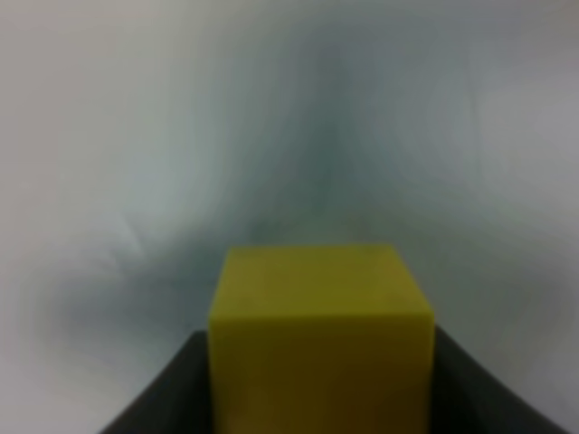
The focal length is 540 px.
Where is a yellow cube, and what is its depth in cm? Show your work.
Location: (322, 330)
Opposite edges: (209, 339), (433, 339)
Apparent size = 433 - 209 = 224 px
Real size: about 4.1 cm
Distance from the camera = focal length * real size / apparent size = 540 * 4.1 / 224 = 9.9 cm
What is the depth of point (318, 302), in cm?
10.2
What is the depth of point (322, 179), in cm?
16.1
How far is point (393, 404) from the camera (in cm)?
10.0
